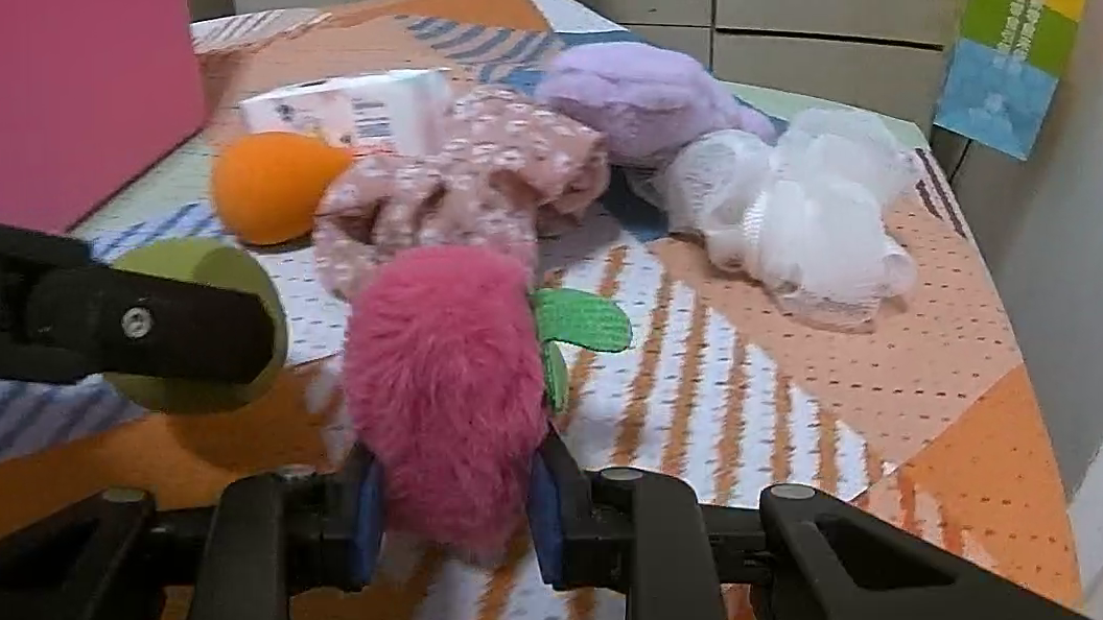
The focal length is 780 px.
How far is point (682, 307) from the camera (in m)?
0.231
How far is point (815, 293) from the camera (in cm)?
21.5
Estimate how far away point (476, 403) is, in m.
0.117
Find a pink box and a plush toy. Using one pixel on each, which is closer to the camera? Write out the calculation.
Pink box: at (17, 78), depth ≈ 25.7 cm
Plush toy: at (452, 357), depth ≈ 11.8 cm
Compare the depths: 11.8 < 25.7
Answer: plush toy
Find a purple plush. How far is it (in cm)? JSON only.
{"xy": [650, 97], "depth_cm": 21.7}
